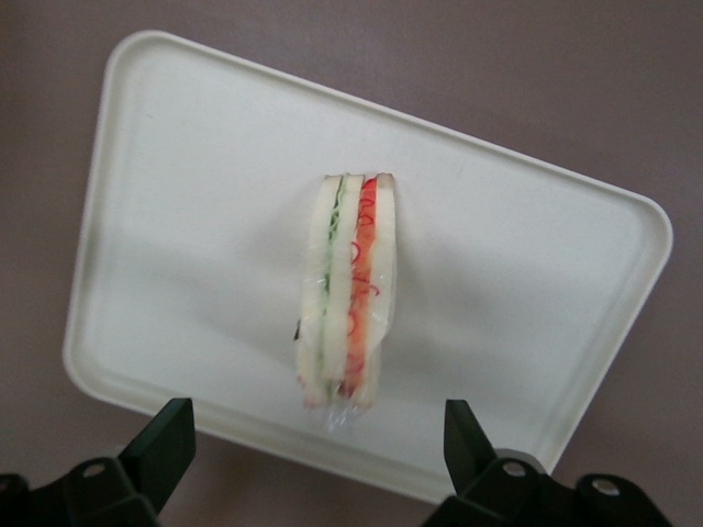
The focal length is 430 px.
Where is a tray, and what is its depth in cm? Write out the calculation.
Pixel: (517, 275)
Edge pixels: (85, 200), (605, 376)
Size in the image = √((605 - 85)² + (376 - 200)²) = 549 px
Real size ≈ 39.1 cm
Distance from the camera = focal length · real size / size in the image = 430 · 39.1 / 549 = 30.6 cm
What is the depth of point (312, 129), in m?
0.28
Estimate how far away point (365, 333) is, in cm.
22.1
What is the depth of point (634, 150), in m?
0.27
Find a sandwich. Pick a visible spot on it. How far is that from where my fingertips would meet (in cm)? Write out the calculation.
Where the fingertips would meet: at (322, 405), depth ≈ 16.3 cm
Sandwich: at (346, 291), depth ≈ 23.5 cm
Ahead = object depth - fingertip depth = 23.5 - 16.3 = 7.2 cm
Right of the fingertips ≈ 0.8 cm
Down from the fingertips ≈ -4.0 cm
Distance = √(ahead² + right² + down²) = √(7.2² + 0.8² + (-4.0)²) = 8.3 cm
